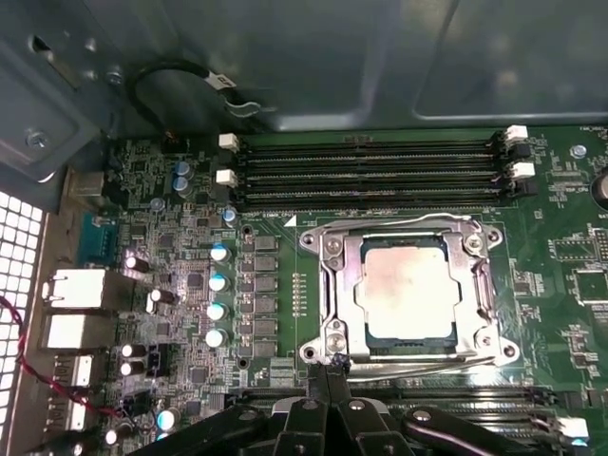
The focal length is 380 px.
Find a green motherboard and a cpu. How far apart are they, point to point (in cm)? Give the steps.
Green motherboard: pixel (276, 286), depth ≈ 18.9 cm
Cpu: pixel (408, 290), depth ≈ 18.0 cm
Difference across the image ≈ 6.4 cm
Depth difference = 18.9 − 18.0 = 0.9 cm
Total distance = √(difference across the image² + depth difference²) = √(6.4² + 0.9²) = 6.5 cm
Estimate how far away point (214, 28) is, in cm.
14.8
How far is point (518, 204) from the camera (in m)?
0.197
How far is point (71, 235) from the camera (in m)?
0.182
